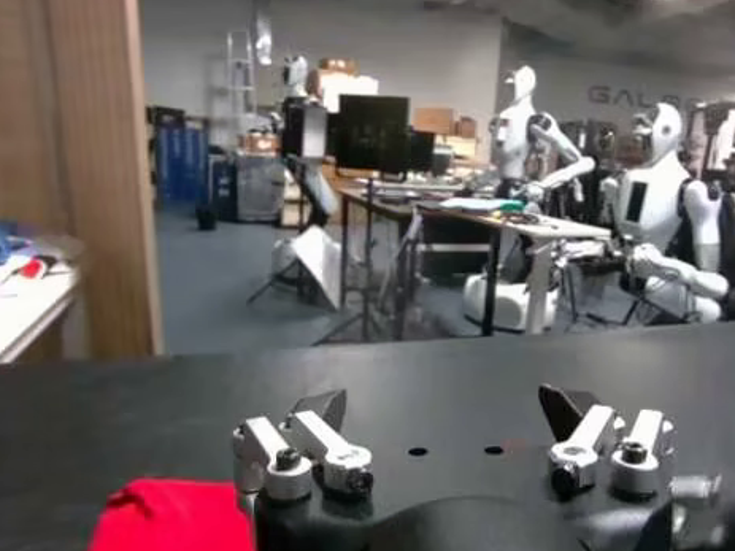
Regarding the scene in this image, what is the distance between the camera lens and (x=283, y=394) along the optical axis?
1.765 ft

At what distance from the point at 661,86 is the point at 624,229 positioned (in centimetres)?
533.6

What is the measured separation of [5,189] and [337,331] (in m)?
1.784

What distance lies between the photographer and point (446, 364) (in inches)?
24.49

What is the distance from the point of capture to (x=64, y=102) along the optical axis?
3.992ft

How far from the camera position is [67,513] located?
14.52 inches

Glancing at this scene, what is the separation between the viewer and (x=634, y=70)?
20.226 feet

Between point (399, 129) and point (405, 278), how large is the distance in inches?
26.05

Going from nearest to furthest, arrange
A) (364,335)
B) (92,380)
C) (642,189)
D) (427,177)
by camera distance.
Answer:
(92,380) → (642,189) → (364,335) → (427,177)

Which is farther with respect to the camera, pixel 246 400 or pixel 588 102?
pixel 588 102

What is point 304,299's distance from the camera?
11.470 ft

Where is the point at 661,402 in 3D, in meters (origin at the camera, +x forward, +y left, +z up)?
(0.543, -0.324, -0.140)

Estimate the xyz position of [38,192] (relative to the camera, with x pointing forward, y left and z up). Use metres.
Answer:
(1.286, 0.753, 0.191)

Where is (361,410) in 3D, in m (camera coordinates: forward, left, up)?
(0.514, 0.005, -0.132)

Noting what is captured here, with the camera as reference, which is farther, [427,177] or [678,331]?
[427,177]

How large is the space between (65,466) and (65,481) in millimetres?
22

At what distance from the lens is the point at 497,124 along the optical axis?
9.615ft

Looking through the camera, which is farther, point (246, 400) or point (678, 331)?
point (678, 331)

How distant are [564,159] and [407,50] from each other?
15.595 ft

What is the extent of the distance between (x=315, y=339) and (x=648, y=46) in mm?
5862

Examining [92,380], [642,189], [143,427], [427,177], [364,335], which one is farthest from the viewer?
[427,177]

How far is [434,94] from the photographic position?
23.176ft

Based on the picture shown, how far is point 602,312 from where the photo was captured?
337.5 centimetres
